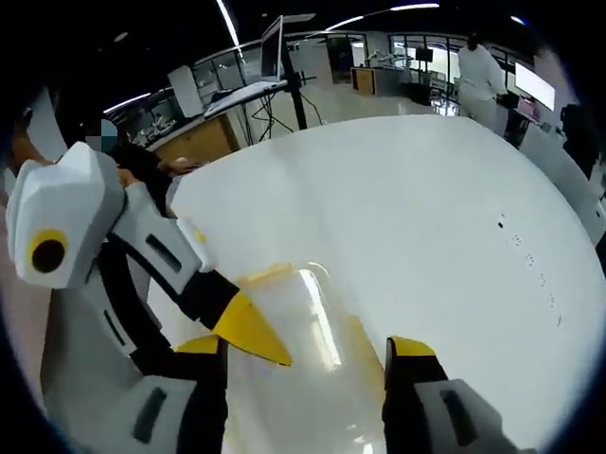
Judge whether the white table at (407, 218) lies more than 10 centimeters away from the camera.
yes
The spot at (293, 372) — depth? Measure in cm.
16 centimeters
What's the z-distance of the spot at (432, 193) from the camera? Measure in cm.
27 centimeters
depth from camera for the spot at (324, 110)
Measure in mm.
2655 millimeters
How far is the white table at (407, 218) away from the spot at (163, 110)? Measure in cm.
569 centimeters
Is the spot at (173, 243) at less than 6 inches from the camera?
yes
